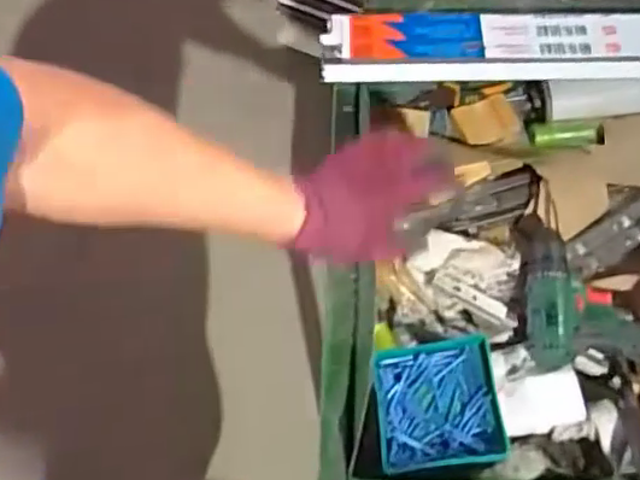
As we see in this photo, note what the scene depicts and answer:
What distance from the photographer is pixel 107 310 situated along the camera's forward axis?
4.924ft

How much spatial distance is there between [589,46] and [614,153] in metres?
0.172

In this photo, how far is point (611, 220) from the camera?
84.6cm

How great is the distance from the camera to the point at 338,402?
0.782 m

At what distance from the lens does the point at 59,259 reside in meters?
1.504

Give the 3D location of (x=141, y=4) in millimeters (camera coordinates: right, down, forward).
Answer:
(-529, -703, 2097)

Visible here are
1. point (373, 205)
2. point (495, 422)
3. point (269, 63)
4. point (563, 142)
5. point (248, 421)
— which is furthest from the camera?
point (269, 63)

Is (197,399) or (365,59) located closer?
(365,59)

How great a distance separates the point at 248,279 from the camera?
151.9 centimetres

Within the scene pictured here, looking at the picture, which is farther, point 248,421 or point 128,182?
point 248,421

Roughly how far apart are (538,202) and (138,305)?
0.940 metres

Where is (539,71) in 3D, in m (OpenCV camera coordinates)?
(0.270, -0.207, 0.826)

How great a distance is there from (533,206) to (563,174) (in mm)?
65

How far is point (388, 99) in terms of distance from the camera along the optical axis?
937 millimetres

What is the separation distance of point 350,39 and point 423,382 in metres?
0.391

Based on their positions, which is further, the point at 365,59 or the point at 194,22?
the point at 194,22

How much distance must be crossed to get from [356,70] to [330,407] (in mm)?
391

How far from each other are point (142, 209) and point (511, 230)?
20.02 inches

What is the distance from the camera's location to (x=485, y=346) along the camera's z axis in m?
0.745

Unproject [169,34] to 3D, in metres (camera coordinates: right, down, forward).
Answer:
(-0.444, -0.610, 2.084)

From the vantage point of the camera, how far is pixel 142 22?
2107 mm

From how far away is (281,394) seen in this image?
1487 mm

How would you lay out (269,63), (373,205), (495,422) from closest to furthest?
1. (373,205)
2. (495,422)
3. (269,63)
